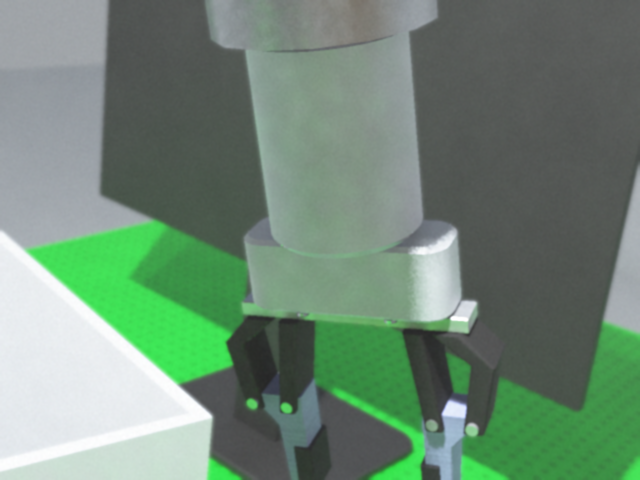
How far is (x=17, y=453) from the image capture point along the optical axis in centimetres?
69.5

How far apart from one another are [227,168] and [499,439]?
37.0 cm

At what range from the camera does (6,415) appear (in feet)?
2.31

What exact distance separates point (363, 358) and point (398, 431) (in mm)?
174

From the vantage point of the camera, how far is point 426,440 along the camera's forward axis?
0.37 metres

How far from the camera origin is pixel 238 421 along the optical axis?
896mm

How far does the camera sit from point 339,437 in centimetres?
89.0

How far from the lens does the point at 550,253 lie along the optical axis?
2.229 feet

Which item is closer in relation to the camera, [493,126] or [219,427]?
[493,126]

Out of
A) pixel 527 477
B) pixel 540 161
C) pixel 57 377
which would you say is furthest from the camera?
pixel 527 477

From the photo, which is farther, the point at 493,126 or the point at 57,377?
the point at 493,126

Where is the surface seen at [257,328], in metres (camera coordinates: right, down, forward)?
(-0.024, 0.034, 0.371)

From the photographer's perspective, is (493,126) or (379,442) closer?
(493,126)

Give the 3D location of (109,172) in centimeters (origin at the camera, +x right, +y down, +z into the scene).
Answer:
(-22.0, -7.1, 101.6)

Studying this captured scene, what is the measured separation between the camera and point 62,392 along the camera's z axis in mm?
614

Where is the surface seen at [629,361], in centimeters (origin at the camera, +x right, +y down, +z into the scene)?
(36.8, 14.5, 115.5)

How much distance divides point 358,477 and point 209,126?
0.34m

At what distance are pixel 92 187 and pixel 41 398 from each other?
3.11m

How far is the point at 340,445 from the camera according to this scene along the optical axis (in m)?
0.88

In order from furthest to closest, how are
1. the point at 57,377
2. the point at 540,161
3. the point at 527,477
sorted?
the point at 527,477
the point at 540,161
the point at 57,377

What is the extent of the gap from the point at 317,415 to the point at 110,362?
0.638 feet

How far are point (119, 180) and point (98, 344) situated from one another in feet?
1.53

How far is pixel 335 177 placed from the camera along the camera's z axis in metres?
0.31
